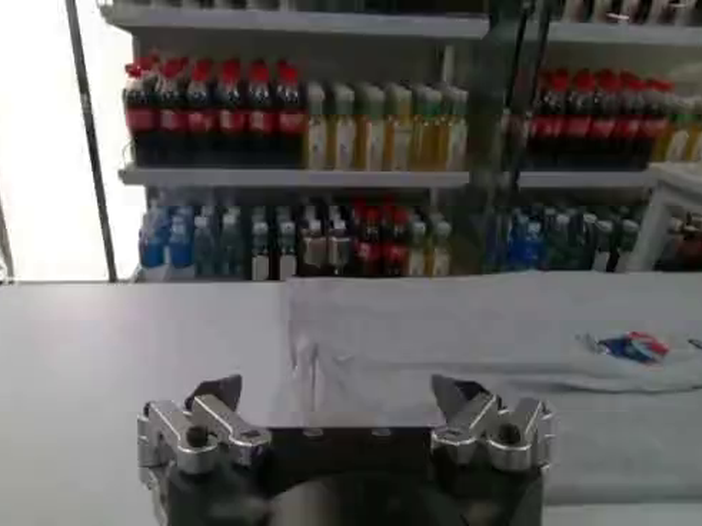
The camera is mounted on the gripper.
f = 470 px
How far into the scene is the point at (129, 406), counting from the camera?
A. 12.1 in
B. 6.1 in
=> A. 12.1 in
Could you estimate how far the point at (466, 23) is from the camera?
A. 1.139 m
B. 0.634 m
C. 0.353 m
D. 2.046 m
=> A. 1.139 m
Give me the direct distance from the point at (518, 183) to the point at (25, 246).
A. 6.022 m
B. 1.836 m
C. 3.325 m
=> B. 1.836 m
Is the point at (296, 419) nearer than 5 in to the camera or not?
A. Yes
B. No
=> B. No
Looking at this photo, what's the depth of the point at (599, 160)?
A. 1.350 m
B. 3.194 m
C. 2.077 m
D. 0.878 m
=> A. 1.350 m
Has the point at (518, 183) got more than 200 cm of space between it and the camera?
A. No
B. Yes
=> A. No
